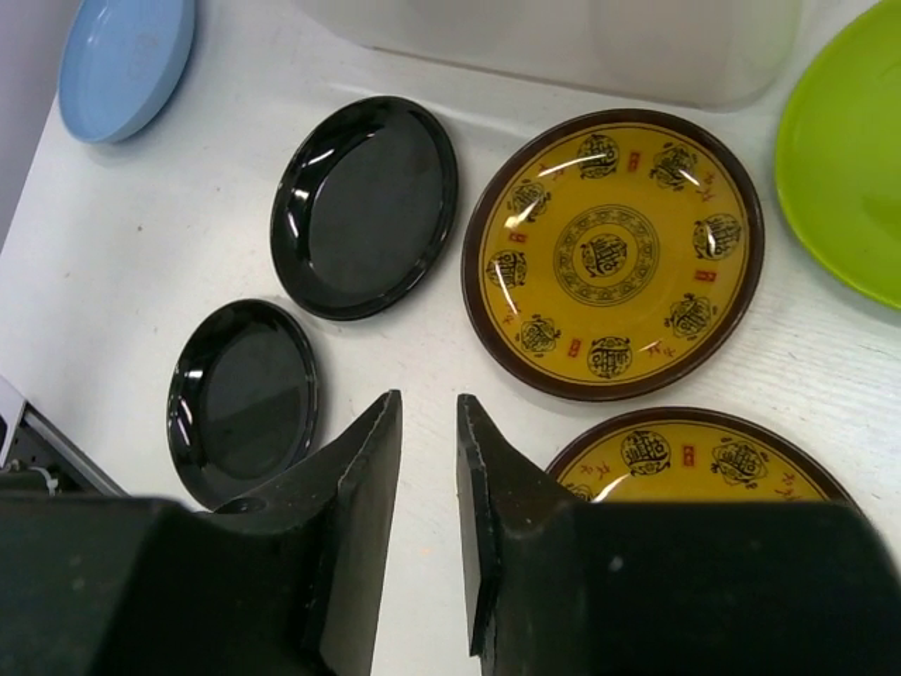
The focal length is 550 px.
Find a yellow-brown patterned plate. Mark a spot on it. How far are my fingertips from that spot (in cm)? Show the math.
Where the fingertips would meet: pixel (427, 407), depth ≈ 14.9 cm
Yellow-brown patterned plate: pixel (614, 245), depth ≈ 28.6 cm
Ahead = object depth - fingertip depth = 28.6 - 14.9 = 13.7 cm
Right of the fingertips ≈ 9.1 cm
Down from the fingertips ≈ -6.9 cm
Distance = sqrt(ahead^2 + right^2 + down^2) = sqrt(13.7^2 + 9.1^2 + (-6.9)^2) = 17.8 cm
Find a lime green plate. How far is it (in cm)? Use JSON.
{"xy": [839, 133], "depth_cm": 24.0}
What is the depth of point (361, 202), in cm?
37.0
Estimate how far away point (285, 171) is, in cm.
42.0
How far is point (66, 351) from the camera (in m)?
0.54
